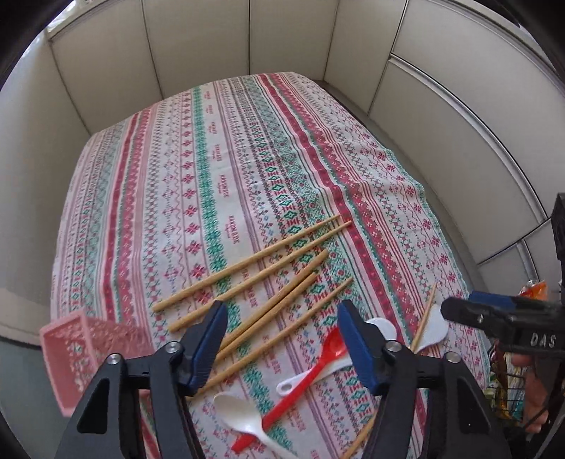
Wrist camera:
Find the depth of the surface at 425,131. 21.5 inches
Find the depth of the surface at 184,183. 10.9 inches
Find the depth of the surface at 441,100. 16.5 inches
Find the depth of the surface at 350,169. 12.0 inches
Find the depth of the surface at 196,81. 27.1 inches
